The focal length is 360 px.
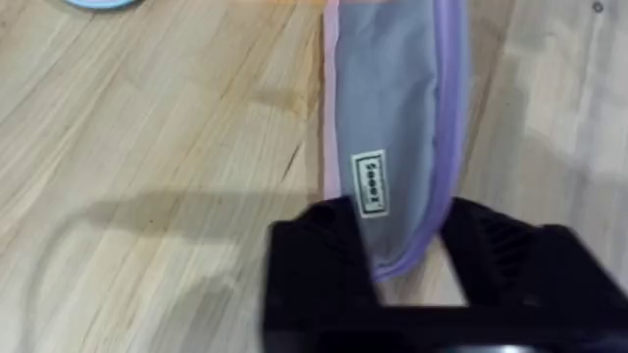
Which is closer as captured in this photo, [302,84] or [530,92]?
[302,84]

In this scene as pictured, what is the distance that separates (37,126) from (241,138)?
0.431 ft

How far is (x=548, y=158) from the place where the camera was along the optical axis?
0.31 m

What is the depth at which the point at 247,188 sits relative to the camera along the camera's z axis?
0.832 ft

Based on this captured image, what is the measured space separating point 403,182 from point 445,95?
0.05 m

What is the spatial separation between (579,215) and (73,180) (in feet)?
1.30

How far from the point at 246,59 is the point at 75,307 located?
0.20 m

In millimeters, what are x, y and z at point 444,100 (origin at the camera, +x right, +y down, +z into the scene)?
(73, -44, 197)

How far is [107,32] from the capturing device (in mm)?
255

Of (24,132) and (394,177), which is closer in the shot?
(394,177)

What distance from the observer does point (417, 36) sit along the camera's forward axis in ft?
0.68

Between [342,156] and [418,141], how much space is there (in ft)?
0.17

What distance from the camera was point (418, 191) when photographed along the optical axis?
203 mm

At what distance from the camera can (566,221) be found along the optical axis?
30.5 centimetres

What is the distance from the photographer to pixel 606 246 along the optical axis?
0.31 meters

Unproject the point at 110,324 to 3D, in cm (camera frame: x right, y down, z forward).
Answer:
(-12.4, 8.9, 22.0)

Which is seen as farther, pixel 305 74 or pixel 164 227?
pixel 305 74

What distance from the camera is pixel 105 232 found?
0.23 metres

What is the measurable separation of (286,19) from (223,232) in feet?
0.57

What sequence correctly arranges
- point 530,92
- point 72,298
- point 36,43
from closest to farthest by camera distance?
point 72,298, point 36,43, point 530,92

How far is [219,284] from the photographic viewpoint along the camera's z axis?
0.778ft

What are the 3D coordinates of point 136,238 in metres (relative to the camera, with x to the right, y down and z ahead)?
(-0.113, 0.038, 0.232)

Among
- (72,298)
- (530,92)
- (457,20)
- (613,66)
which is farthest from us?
(613,66)
